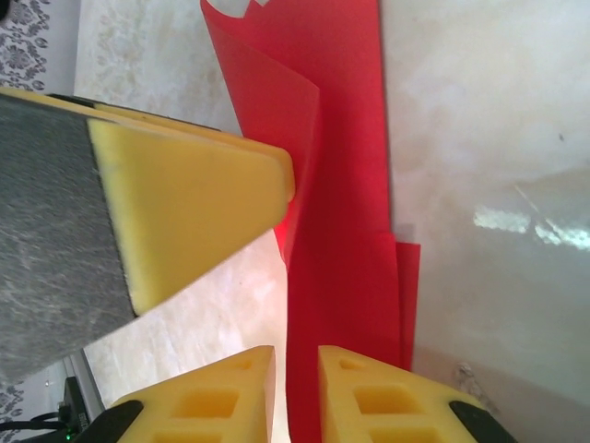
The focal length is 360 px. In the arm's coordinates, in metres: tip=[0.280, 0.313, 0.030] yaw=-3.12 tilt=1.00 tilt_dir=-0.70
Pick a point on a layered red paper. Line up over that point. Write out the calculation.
Layered red paper: pixel (300, 60)
Where the gripper would land: (340, 353)
Offset right in the image ≈ -0.010 m
Offset up in the image ≈ 0.093 m
Image right, in the arm's axes = (cos(yaw), sin(yaw)) = (cos(-3.12), sin(-3.12)) = (-1.000, -0.022)
Image up, in the arm's axes = (-sin(yaw), cos(yaw)) = (0.022, -1.000)
Move = offset right × image right + offset up × image up = -0.010 × (-1.000, -0.022) + 0.093 × (0.022, -1.000) = (0.012, -0.093) m
Target = tip + move = (0.280, 0.313) + (0.012, -0.093) = (0.292, 0.220) m
Length of the move = √(0.012² + (-0.093)²) = 0.094 m
Lined up already (within 0.02 m)? 0.094 ≥ 0.02, so no
